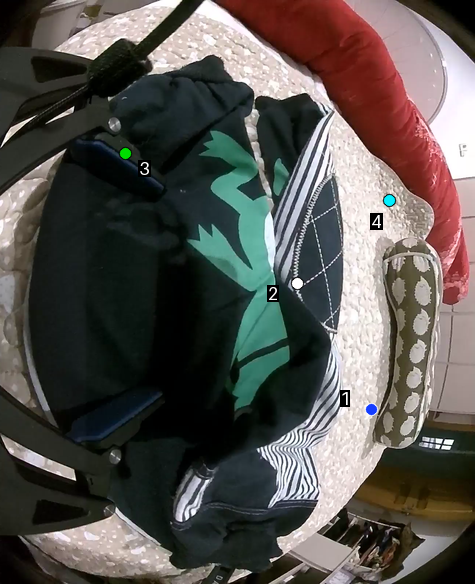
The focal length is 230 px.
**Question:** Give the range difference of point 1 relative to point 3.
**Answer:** approximately 217 millimetres

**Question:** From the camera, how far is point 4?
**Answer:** approximately 375 millimetres

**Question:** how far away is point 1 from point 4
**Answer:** approximately 425 millimetres

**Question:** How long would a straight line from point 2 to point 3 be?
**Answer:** approximately 111 millimetres

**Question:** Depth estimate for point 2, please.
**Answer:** approximately 128 millimetres

